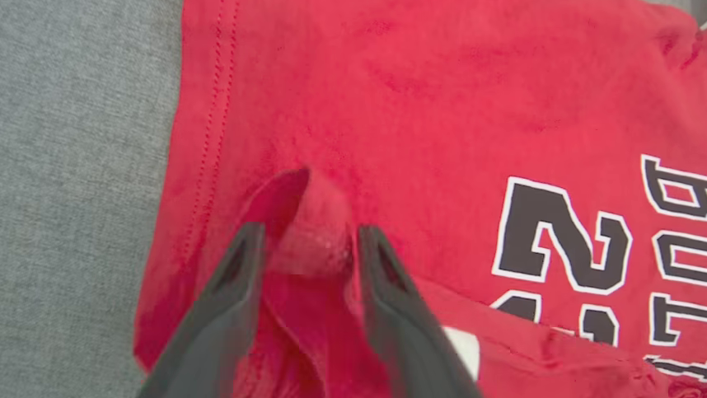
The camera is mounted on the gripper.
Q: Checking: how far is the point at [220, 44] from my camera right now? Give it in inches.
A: Approx. 5.4 inches.
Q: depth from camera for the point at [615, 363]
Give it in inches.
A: Approx. 7.9 inches.
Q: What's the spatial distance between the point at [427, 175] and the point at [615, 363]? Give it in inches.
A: Approx. 5.1 inches.
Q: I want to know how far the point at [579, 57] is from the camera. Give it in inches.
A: Approx. 7.3 inches.
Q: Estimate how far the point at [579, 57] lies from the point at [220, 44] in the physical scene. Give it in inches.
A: Approx. 6.0 inches.
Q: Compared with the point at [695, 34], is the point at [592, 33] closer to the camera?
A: Yes.
